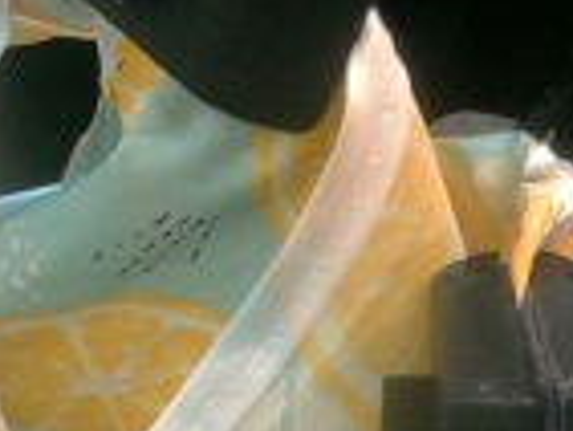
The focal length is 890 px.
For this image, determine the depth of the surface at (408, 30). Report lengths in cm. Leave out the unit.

148.9

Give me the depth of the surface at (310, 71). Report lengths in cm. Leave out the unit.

9.3

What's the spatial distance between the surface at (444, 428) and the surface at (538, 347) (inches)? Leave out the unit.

0.6

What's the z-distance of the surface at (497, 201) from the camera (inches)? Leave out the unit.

4.8

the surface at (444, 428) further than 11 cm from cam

nope

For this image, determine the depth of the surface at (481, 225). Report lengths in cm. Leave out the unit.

12.4

